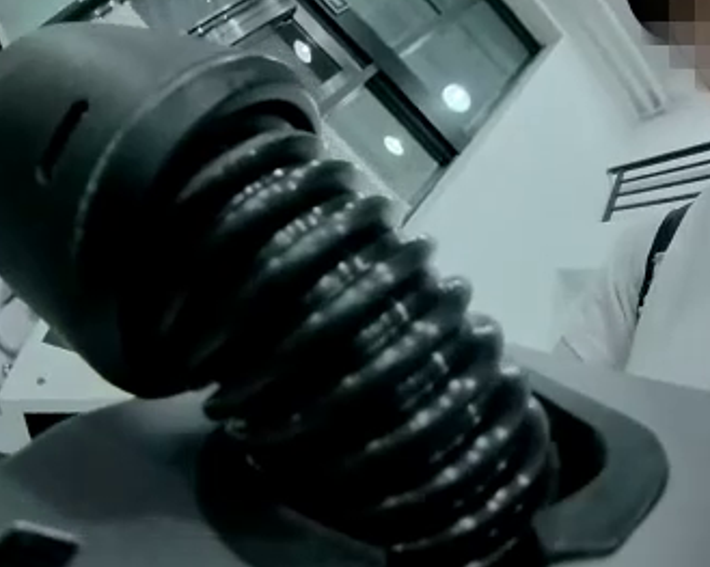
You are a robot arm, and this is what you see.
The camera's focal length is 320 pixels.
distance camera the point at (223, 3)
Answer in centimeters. 176.6 centimeters.
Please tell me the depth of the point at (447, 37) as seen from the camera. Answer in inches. 94.5 inches.
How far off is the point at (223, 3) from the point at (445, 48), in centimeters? 196.6 centimeters.
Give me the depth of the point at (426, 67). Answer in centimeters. 237.1 centimeters.
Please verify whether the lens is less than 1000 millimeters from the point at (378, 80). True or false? False.
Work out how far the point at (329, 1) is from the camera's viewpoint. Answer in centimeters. 188.1 centimeters.
